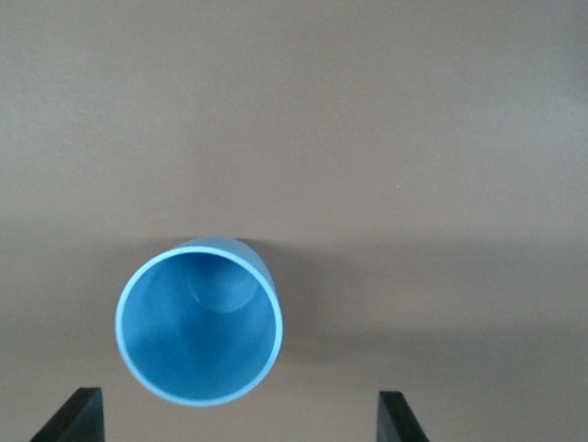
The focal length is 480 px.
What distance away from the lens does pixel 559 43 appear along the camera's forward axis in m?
0.316

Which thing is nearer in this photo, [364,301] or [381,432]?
[381,432]

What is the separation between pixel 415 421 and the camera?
0.129 meters

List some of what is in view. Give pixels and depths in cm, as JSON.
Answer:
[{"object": "empty blue cup", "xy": [201, 321], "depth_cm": 31.2}]

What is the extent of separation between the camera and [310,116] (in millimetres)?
316

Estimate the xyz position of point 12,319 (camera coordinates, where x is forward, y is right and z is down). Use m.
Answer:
(0.326, -0.199, 0.070)

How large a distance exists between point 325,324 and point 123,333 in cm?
15.2

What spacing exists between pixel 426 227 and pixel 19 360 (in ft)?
0.992

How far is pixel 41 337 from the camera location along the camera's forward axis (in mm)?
329

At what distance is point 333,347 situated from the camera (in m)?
0.336

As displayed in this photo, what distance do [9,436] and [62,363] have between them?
0.233ft

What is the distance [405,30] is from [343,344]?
0.215 metres

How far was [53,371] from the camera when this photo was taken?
0.332 meters

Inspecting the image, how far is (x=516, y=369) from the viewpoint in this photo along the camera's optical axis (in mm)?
341

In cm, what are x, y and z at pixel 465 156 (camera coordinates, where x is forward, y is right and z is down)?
(32.2, 11.4, -4.3)

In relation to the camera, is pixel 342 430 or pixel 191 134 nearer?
pixel 191 134

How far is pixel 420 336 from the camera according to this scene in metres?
0.336
